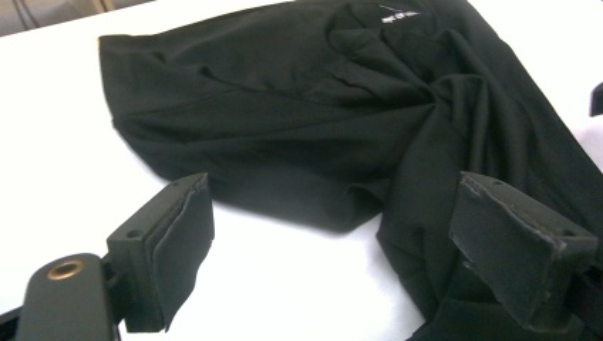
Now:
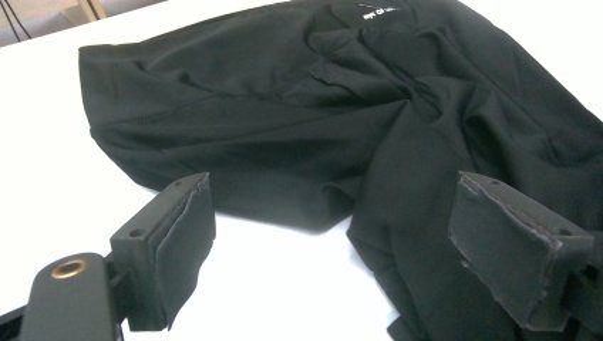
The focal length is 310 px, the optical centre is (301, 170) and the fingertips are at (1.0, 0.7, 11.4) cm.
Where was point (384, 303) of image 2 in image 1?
[408, 308]
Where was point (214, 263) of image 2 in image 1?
[220, 262]
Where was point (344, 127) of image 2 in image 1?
[368, 128]
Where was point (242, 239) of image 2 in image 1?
[256, 238]
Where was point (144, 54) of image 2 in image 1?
[163, 46]
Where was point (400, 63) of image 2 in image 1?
[422, 67]
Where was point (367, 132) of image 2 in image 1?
[393, 135]
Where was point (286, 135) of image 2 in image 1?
[309, 134]
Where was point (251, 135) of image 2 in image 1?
[273, 132]
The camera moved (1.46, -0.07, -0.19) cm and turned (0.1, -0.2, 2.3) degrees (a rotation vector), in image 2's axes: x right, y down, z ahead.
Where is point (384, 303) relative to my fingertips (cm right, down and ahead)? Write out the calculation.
Same point in image 1: (408, 308)
Lens distortion: small
With the camera's turn undone = (408, 308) rotated by (-0.1, 0.2, -2.3) degrees = (415, 304)
Shift in x = 415 - 384 = 31 px
Pixels from centre = 415 - 301 = 114 px
Depth = (focal length × move right - pixels from centre × move ahead) / shift = (310 × 1.46 - 114 × (-0.19)) / 31 = (452.6 - (-21.66)) / 31 = 474.26 / 31 = 15.3 cm
Right of the camera = (x - centre x) × depth / focal length = (384 - 301) × 15.3 / 310 = 4.1 cm
Down from the camera = (y - centre y) × depth / focal length = (303 - 170) × 15.3 / 310 = 6.6 cm
From the fingertips = (right, down, depth) - fingertips = (4.1, 6.6, 15.3) - (1.0, 0.7, 11.4) = (3.1, 5.9, 3.9) cm
Between the fingers? no
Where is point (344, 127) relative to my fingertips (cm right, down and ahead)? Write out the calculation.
Same point in image 1: (368, 128)
Lens distortion: small
With the camera's turn undone = (368, 128) rotated by (-0.1, 0.2, -2.3) degrees = (367, 126)
Shift in x = 367 - 344 = 23 px
Pixels from centre = 367 - 301 = 66 px
Depth = (focal length × move right - pixels from centre × move ahead) / shift = (310 × 1.46 - 66 × (-0.19)) / 23 = (452.6 - (-12.54)) / 23 = 465.14 / 23 = 20.2 cm
Right of the camera = (x - centre x) × depth / focal length = (344 - 301) × 20.2 / 310 = 2.8 cm
Down from the camera = (y - centre y) × depth / focal length = (127 - 170) × 20.2 / 310 = -2.8 cm
From the fingertips = (right, down, depth) - fingertips = (2.8, -2.8, 20.2) - (1.0, 0.7, 11.4) = (1.8, -3.5, 8.8) cm
Between the fingers? no
